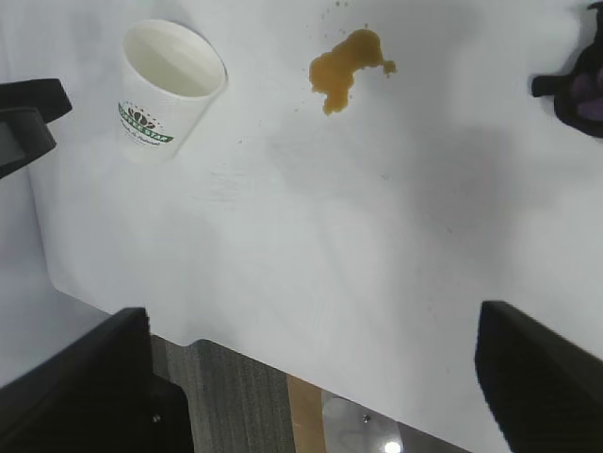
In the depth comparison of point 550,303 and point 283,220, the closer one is point 550,303.
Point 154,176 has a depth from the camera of 20 inches.
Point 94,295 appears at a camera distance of 26 inches.
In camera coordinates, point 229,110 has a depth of 17 inches.
